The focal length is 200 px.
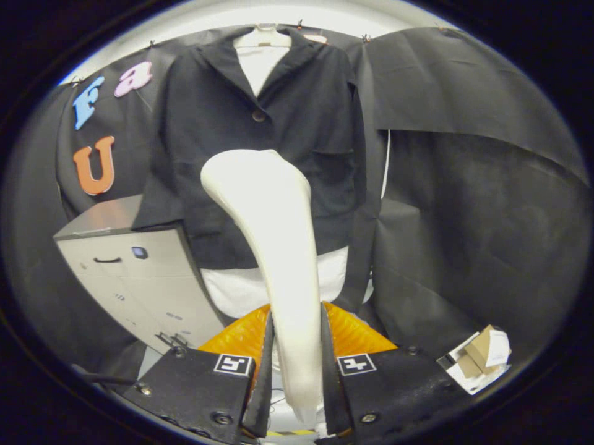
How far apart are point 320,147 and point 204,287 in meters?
0.45

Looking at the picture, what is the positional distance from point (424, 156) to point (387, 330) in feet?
3.82

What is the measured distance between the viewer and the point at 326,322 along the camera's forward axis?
0.11m

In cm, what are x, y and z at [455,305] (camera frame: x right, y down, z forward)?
(73.0, 43.5, 61.4)

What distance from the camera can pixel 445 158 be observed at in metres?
0.56

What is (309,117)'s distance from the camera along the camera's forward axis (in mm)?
327

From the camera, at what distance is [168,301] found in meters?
0.42

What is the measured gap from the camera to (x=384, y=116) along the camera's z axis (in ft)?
2.38

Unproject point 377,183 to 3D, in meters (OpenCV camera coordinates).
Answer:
(0.402, -0.223, 0.923)

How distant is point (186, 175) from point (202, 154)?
0.163 ft

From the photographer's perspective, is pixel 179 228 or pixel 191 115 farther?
pixel 179 228

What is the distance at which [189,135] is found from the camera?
0.907ft

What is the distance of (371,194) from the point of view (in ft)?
3.07

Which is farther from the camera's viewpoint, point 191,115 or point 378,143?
point 378,143

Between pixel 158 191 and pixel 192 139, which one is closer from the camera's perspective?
pixel 192 139

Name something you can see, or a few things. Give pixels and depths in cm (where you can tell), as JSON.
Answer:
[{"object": "white garment steamer", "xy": [269, 235]}, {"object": "grey cabinet", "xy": [140, 278], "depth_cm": 35.9}, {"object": "white shirt", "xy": [236, 291], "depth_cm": 38.6}, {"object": "dark jacket", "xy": [220, 142], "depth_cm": 29.7}, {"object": "hanger", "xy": [263, 37]}]

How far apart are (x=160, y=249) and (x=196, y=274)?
109 mm

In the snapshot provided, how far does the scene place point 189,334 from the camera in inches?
19.98
